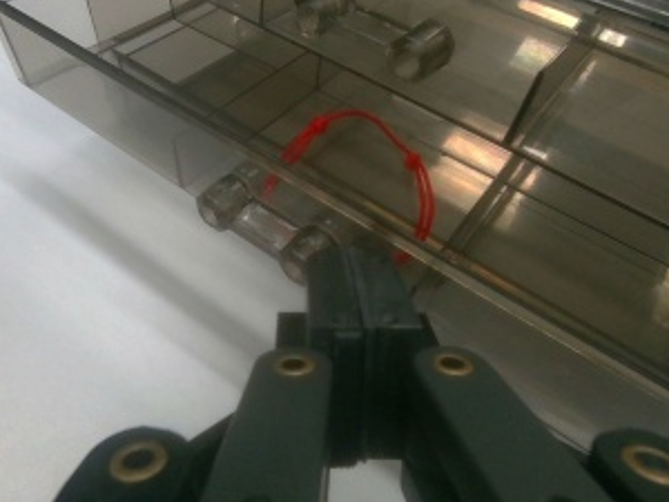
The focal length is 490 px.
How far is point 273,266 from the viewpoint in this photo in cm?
17.0

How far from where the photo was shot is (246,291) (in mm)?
163

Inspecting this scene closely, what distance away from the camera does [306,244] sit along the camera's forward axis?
0.102 metres

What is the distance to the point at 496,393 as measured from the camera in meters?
0.065

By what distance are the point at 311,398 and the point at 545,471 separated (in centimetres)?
2.8

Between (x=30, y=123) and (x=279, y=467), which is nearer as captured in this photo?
(x=279, y=467)

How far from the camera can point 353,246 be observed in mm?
100

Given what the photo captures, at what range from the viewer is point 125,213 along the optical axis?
0.177 meters

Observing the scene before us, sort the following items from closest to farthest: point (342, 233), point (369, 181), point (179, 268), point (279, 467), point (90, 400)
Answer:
point (279, 467) → point (342, 233) → point (90, 400) → point (179, 268) → point (369, 181)

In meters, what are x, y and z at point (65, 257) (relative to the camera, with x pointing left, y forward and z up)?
(0.094, 0.162, -0.002)

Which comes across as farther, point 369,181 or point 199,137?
point 369,181

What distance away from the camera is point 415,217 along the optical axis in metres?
0.183

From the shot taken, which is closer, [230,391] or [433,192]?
[230,391]

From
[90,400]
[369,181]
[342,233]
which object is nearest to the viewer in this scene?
[342,233]

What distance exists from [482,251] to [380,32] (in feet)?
0.322

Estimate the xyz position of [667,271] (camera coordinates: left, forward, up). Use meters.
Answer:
(-0.117, 0.177, -0.007)

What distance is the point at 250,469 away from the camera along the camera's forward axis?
51 mm

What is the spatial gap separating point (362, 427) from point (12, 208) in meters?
0.163

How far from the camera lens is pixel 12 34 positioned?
0.440ft

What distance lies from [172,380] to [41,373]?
39 millimetres

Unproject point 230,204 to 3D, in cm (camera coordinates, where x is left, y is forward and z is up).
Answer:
(2.4, 11.0, 1.1)

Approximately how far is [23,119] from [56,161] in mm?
34

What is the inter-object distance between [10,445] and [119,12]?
5.88 inches
